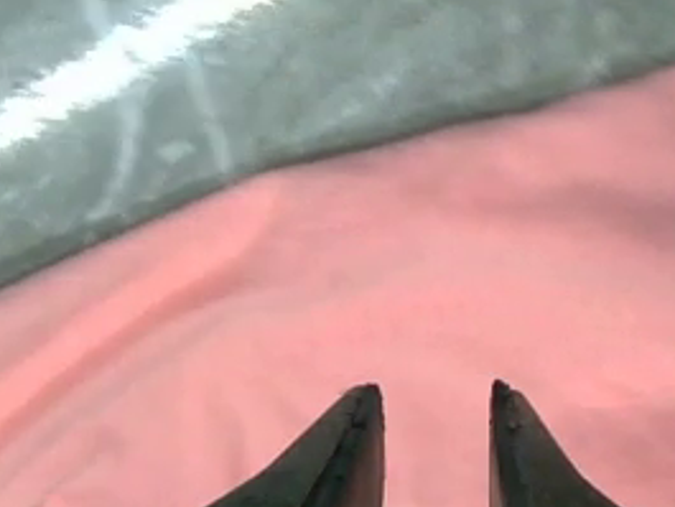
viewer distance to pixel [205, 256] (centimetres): 27.6
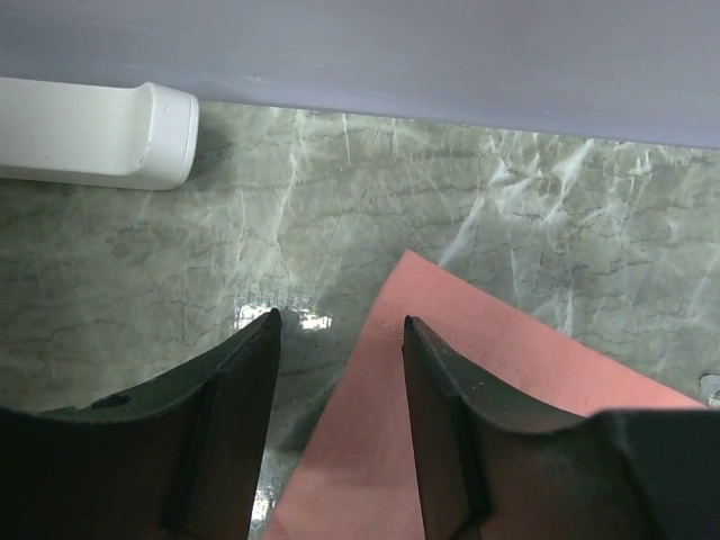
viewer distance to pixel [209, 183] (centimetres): 15.9
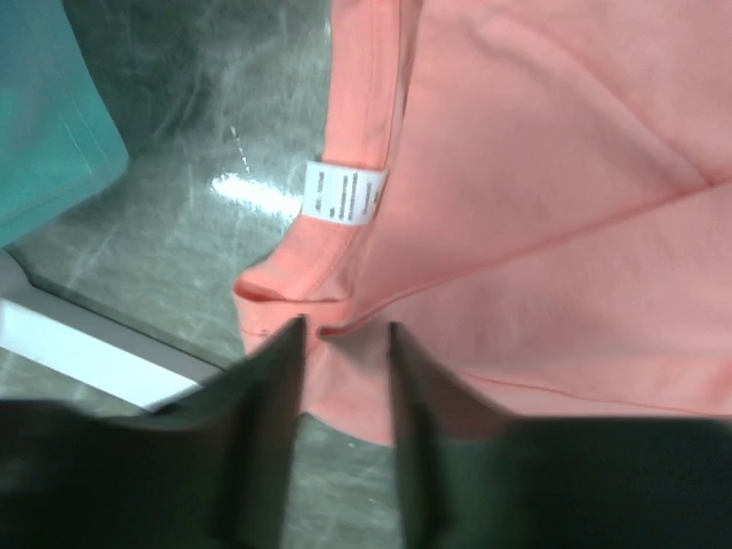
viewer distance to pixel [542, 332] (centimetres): 20.9
